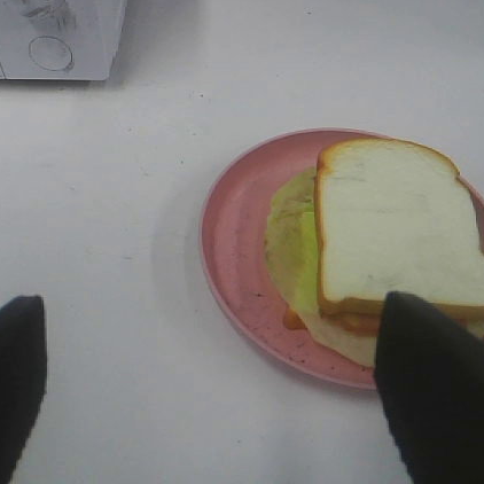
If the hand keeps moving straight where it points, how far until the fingertips are level with the sandwich located at [396, 232] (centimeters)? Use a full sentence. The forward distance from the fingertips along the tool axis to the sandwich located at [396, 232] is 23.1 centimeters.
If the hand keeps moving straight where it points, how far until the fingertips are level with the round pink plate located at [229, 236] (centimeters)? Use a full sentence. The forward distance from the fingertips along the tool axis to the round pink plate located at [229, 236] is 28.0 centimeters.
how much left or right till im lined up with the round pink plate located at [229, 236]
Measure in centimeters. Use a full sentence. To line the gripper up with the round pink plate located at [229, 236], it needs to move 1.9 centimeters to the right.
how much do we shift the wrist sideways to center the fingers on the sandwich located at [396, 232]
Measure in centimeters. Use a full sentence. To line the gripper up with the sandwich located at [396, 232], it needs to move 12.4 centimeters to the right.
